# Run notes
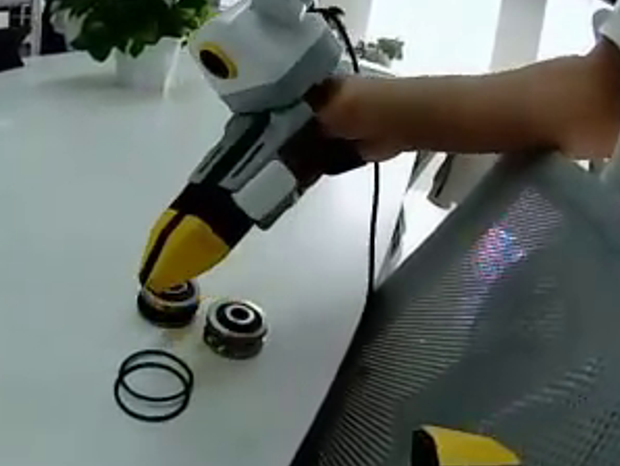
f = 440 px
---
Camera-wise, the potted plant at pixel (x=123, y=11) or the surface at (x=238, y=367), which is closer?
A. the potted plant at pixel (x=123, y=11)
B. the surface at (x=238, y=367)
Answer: B
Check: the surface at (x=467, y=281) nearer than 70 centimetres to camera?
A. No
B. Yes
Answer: B
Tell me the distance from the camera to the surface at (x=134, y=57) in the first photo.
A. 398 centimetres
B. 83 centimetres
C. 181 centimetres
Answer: B
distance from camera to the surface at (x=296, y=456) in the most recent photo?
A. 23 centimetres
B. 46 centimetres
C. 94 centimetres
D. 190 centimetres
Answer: A
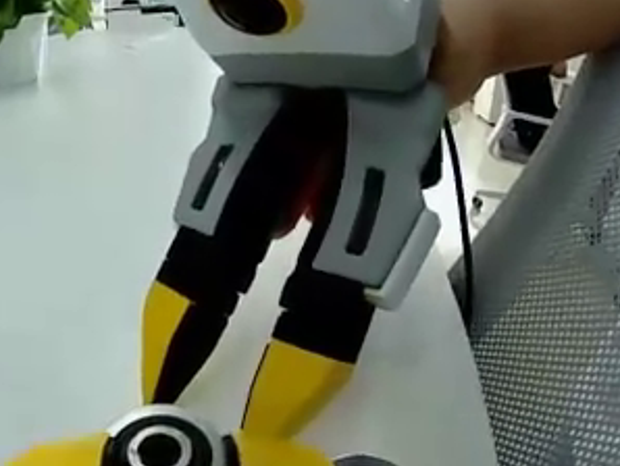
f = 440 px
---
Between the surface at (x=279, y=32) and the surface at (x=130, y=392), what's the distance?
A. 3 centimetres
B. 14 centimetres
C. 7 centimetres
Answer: B
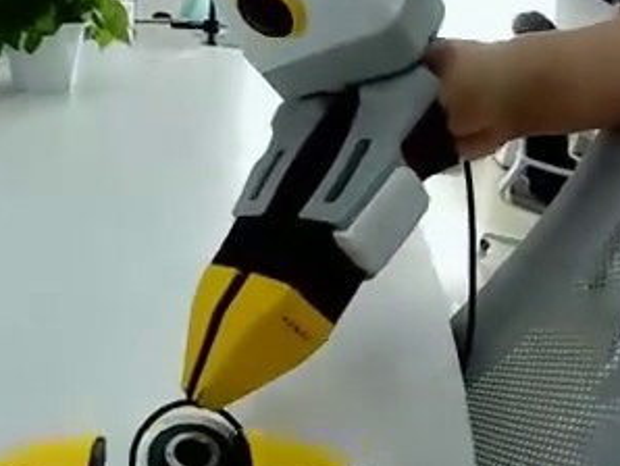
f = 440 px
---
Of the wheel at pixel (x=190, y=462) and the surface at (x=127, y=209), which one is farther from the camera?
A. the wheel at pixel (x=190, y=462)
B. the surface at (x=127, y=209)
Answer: B
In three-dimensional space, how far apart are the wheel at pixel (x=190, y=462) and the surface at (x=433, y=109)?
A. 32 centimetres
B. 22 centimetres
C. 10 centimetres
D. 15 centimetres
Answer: D
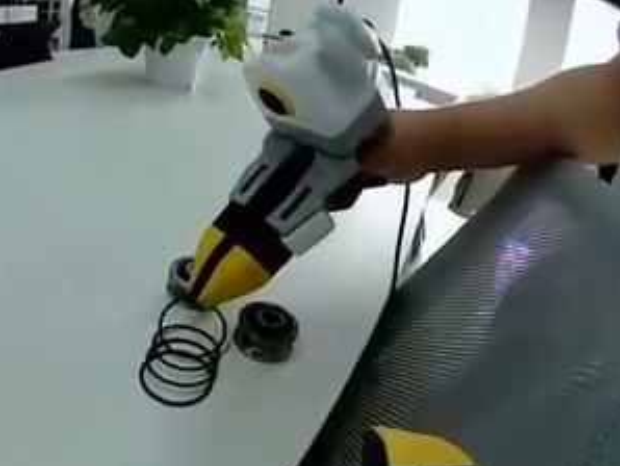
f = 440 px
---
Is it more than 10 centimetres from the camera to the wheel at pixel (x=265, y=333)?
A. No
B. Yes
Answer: B
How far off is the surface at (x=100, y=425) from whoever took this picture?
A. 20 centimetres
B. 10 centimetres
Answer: A
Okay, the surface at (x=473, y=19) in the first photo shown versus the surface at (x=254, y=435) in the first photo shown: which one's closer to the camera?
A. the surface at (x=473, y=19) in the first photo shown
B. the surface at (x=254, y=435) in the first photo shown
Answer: B
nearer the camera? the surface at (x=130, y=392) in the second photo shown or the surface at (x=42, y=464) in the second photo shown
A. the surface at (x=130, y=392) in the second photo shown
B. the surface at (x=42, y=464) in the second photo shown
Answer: B
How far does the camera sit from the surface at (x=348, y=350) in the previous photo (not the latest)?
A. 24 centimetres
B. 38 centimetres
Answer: A
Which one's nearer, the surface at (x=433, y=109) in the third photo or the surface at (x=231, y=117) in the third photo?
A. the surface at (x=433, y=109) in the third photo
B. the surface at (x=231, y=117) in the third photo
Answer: A
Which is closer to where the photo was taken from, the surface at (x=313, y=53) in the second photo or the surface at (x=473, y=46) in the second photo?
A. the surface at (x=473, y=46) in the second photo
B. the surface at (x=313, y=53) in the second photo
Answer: B
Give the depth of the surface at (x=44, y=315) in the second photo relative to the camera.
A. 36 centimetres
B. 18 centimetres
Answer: B
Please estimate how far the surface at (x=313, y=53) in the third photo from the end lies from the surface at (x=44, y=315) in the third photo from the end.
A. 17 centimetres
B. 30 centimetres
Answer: A
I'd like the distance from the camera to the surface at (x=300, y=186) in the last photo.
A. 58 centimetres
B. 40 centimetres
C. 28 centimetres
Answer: C
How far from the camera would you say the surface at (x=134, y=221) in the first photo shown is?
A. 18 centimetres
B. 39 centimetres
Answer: B
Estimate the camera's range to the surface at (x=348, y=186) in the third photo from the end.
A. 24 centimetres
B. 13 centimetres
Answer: B
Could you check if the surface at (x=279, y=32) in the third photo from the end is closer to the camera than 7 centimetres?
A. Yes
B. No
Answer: B
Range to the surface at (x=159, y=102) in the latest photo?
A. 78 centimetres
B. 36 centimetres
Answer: A
